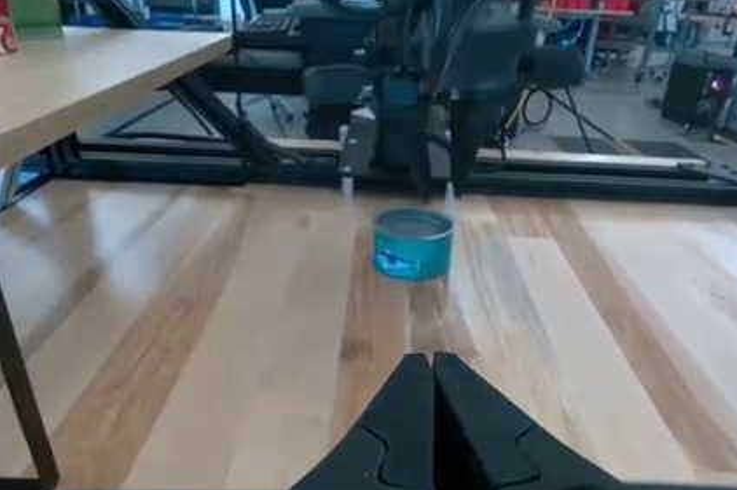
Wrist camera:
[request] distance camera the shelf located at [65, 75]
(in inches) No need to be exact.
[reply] Looks like 12 in.
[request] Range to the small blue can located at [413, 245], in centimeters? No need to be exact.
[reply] Its depth is about 42 cm.
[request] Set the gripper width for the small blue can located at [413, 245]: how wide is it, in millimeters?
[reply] Something like 61 mm.
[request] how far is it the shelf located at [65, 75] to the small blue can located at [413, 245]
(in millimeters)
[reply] 247 mm
